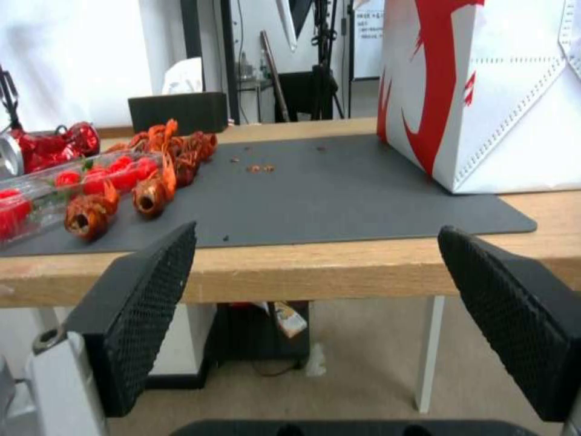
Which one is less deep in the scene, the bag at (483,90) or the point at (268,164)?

the bag at (483,90)

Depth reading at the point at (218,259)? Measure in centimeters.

23.1 cm

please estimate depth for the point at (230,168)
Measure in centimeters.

44.8 cm

